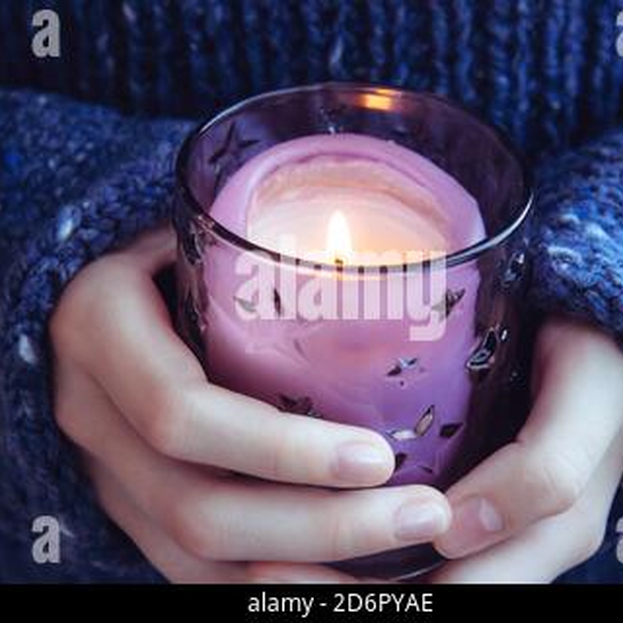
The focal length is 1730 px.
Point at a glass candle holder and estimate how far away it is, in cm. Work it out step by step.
Pixel: (365, 349)
Edges: (244, 104), (477, 462)
Size in the image = √((477 − 244)² + (462 − 104)²) = 427 px
Actual size ≈ 10.5 cm
Depth = focal length × actual size / size in the image = 1730 × 10.5 / 427 = 42.5 cm
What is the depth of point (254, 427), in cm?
41.9
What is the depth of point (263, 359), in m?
0.418
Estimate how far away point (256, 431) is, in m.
0.419
